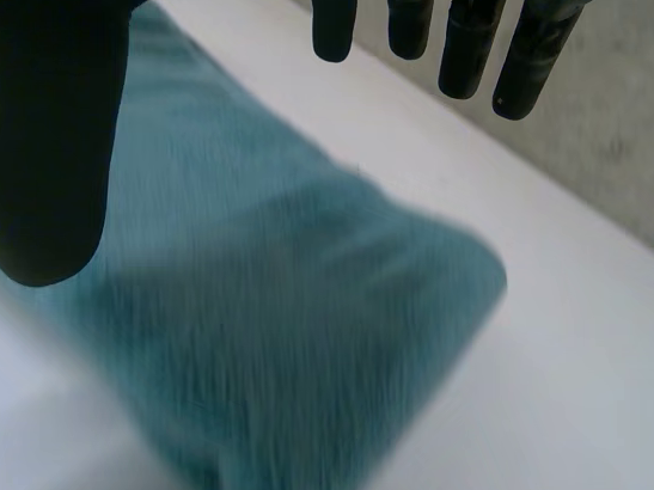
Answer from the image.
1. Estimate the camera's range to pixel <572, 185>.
Pixel <572, 185> sits about 60.5 centimetres away.
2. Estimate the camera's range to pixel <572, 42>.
Pixel <572, 42> sits about 56.5 centimetres away.
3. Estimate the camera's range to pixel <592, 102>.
Pixel <592, 102> sits about 56.9 centimetres away.
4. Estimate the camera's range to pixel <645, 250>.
Pixel <645, 250> sits about 57.1 centimetres away.
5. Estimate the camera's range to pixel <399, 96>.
Pixel <399, 96> sits about 64.3 centimetres away.
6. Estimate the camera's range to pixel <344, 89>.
Pixel <344, 89> sits about 58.9 centimetres away.
